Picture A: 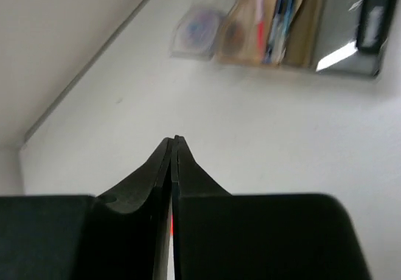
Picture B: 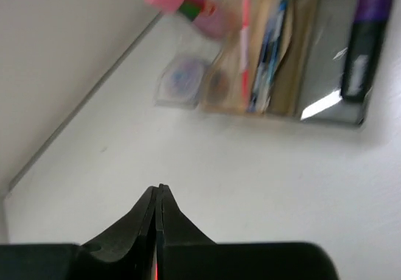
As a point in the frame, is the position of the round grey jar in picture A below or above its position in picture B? above
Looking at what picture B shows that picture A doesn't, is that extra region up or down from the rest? up
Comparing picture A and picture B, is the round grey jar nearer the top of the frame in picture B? no
